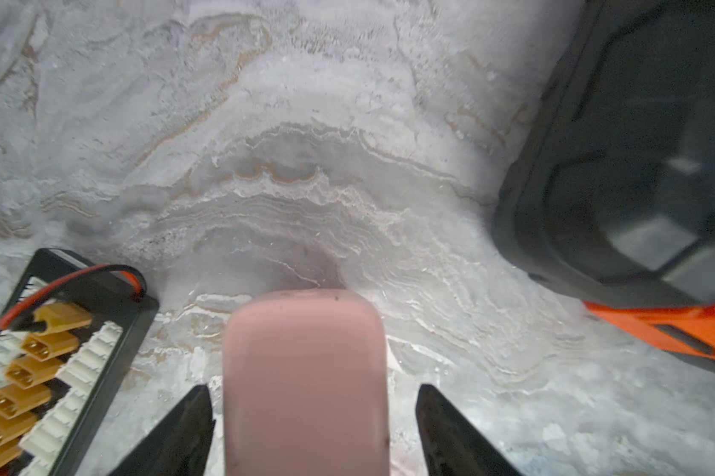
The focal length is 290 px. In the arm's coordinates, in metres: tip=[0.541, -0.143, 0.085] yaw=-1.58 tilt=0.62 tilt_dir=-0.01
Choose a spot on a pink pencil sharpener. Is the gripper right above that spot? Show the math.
Pink pencil sharpener: pixel (306, 398)
Going straight down, the gripper lands at: (315, 402)
Gap right in the picture ~ -0.003 m
Gap up in the picture ~ 0.005 m
Picture right, in the arm's axes = (cos(yaw), sin(yaw)) = (cos(-1.58), sin(-1.58)) = (-0.009, -1.000)
Picture up, in the arm's axes = (-sin(yaw), cos(yaw)) = (1.000, -0.009)
Move = gap right * picture right + gap up * picture up = -0.003 * (-0.009, -1.000) + 0.005 * (1.000, -0.009) = (0.005, 0.003) m
Goal = tip + move = (0.541, -0.143) + (0.005, 0.003) = (0.546, -0.140) m
Distance to move = sqrt(0.005**2 + 0.003**2) = 0.006 m
Lined up (within 0.02 m)? 0.006 < 0.02, so yes
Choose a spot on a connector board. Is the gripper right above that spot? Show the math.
Connector board: pixel (23, 388)
Going straight down, the gripper lands at: (315, 402)
Gap right in the picture ~ -0.146 m
Gap up in the picture ~ -0.011 m, ignoring height (the point only appears above the landing spot because of the viewpoint)
Picture right, in the arm's axes = (cos(yaw), sin(yaw)) = (cos(-1.58), sin(-1.58)) = (-0.009, -1.000)
Picture up, in the arm's axes = (-sin(yaw), cos(yaw)) = (1.000, -0.009)
Move = gap right * picture right + gap up * picture up = -0.146 * (-0.009, -1.000) + (-0.011) * (1.000, -0.009) = (-0.010, 0.146) m
Goal = tip + move = (0.541, -0.143) + (-0.010, 0.146) = (0.531, 0.003) m
Distance to move = sqrt((-0.010)**2 + 0.146**2) = 0.146 m
Lined up (within 0.02 m)? 0.146 >= 0.02, so no
